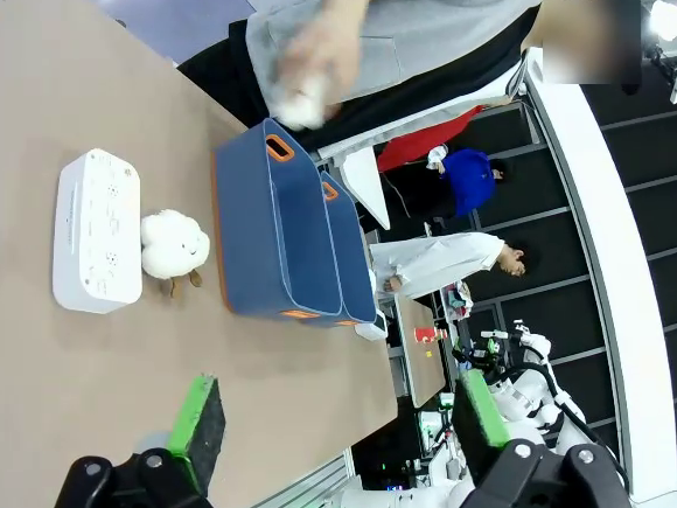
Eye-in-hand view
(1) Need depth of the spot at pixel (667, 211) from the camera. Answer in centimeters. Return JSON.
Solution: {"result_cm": 374.2}
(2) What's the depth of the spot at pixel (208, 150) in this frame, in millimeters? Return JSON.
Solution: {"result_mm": 588}
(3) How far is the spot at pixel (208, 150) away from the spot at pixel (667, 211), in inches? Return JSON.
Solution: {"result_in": 197.8}
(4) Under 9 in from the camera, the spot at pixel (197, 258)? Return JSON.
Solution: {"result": false}
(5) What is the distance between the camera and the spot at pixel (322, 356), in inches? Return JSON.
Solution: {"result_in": 30.5}
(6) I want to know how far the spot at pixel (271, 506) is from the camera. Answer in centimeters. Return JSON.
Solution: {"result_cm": 71.5}
